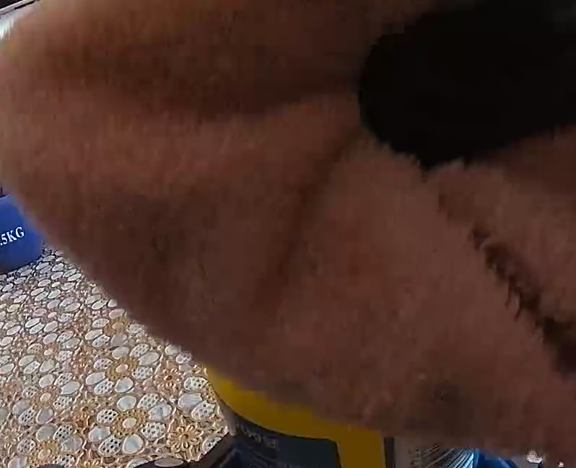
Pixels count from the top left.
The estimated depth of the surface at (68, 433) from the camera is 24 centimetres.
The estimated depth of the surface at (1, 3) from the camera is 151 centimetres.
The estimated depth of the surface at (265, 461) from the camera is 10 centimetres.
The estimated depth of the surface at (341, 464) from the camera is 9 centimetres.
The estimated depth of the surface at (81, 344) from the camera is 31 centimetres.
